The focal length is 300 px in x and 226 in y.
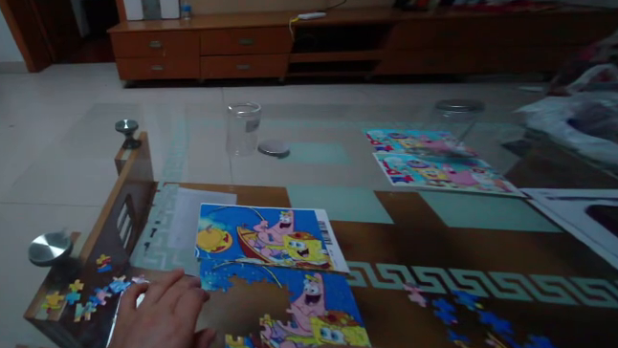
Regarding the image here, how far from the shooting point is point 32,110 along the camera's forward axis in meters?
1.160

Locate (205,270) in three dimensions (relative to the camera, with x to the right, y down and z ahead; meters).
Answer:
(-0.109, 0.142, 0.341)

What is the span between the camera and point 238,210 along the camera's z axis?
420 mm

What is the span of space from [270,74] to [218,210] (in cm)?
142.7

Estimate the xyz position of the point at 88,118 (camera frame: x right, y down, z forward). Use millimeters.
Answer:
(-1019, -329, 1179)

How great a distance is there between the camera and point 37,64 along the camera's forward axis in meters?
1.552

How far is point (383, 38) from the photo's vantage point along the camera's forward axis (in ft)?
5.485

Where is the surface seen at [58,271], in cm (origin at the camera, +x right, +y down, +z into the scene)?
(-32.9, 19.3, 35.5)

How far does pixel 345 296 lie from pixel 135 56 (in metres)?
1.604

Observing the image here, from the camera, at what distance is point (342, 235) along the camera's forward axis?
0.852 m

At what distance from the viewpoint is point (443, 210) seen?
516 mm

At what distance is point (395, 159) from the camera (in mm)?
601

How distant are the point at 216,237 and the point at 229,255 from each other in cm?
3.0

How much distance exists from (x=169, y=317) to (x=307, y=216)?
24.1 cm

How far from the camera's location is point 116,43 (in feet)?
4.007

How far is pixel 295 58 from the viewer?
158.1 centimetres
